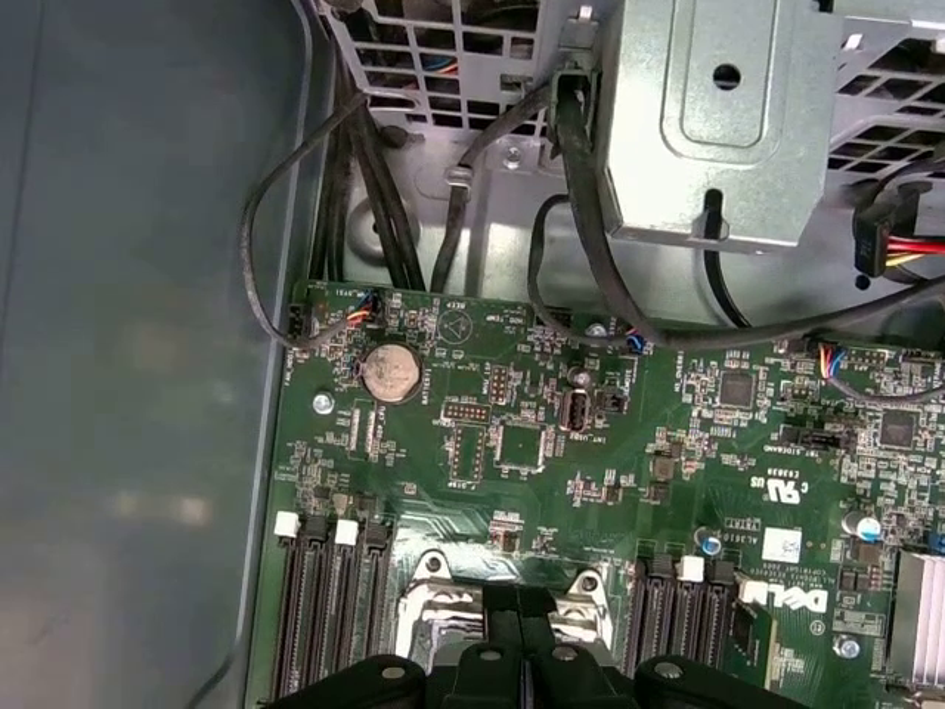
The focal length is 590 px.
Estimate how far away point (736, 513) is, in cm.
20.7
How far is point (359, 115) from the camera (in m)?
0.21
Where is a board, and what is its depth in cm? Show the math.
Location: (694, 442)
Edge pixels: (269, 492), (895, 559)
Span in pixels = √((895 - 269)² + (559 - 492)²) = 630 px
Actual span ≈ 22.5 cm
Depth = focal length · actual span / span in pixels = 590 · 22.5 / 630 = 21.1 cm
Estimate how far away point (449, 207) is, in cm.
22.6
